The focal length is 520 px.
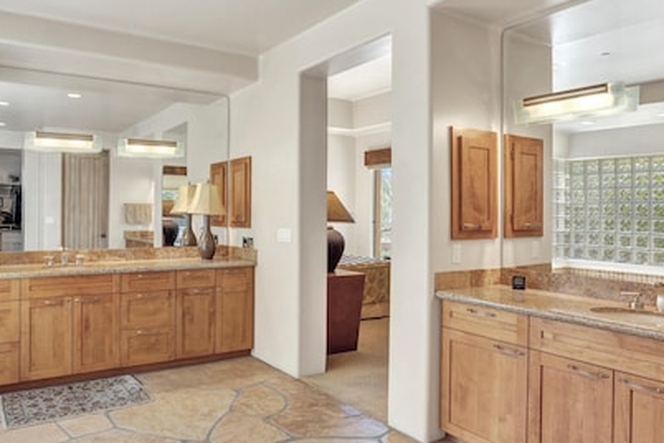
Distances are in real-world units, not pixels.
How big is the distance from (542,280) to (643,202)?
0.69 meters

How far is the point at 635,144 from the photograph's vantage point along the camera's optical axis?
311cm

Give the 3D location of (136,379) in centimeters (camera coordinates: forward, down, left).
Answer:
(416, 130, 162)

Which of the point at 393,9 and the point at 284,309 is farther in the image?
the point at 284,309

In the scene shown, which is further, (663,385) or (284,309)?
(284,309)

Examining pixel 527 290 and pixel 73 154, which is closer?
pixel 527 290

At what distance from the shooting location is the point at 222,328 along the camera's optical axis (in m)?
4.72

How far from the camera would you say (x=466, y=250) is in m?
3.33

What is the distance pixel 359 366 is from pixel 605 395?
8.32ft

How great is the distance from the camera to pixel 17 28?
11.9ft

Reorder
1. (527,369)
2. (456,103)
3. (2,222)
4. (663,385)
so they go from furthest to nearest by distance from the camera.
(2,222)
(456,103)
(527,369)
(663,385)

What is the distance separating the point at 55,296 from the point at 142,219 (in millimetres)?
1289

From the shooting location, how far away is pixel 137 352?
427cm

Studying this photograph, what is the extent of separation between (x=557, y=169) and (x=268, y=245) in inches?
95.5

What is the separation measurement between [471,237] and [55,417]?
295 centimetres

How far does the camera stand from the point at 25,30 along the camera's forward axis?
3652 mm

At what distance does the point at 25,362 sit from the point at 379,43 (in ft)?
11.4

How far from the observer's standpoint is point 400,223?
332 centimetres

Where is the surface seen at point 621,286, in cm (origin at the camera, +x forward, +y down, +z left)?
(298, 35, -154)

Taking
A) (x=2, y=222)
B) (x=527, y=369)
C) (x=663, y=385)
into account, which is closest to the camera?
(x=663, y=385)

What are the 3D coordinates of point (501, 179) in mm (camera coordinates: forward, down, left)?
(3465, -267, -1062)

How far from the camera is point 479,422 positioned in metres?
2.98

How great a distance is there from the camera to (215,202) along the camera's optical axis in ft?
15.9
